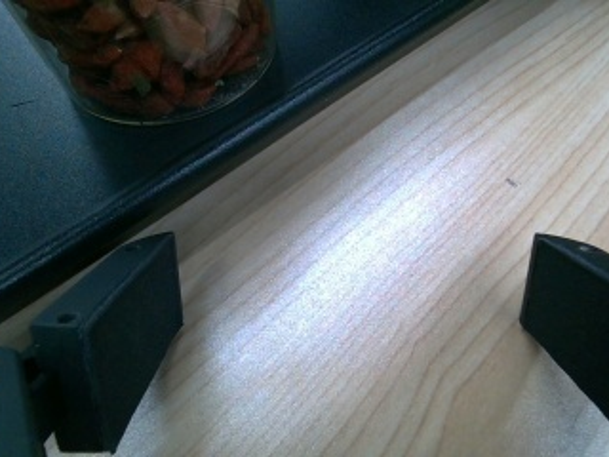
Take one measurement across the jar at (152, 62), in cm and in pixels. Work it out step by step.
Physical size ≈ 5.7 cm
Edges: (48, 62), (269, 62)
Size in the image = 269 - 48 = 221 px
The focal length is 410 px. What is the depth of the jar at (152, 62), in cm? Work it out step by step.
Distance = focal length * physical size / size in the image = 410 * 5.7 / 221 = 10.6 cm
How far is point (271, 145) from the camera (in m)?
0.13
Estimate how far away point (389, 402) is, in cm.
9.2
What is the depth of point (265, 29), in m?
0.11
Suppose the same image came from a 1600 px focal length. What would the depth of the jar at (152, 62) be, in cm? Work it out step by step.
Distance = focal length * physical size / size in the image = 1600 * 5.7 / 221 = 41.3 cm
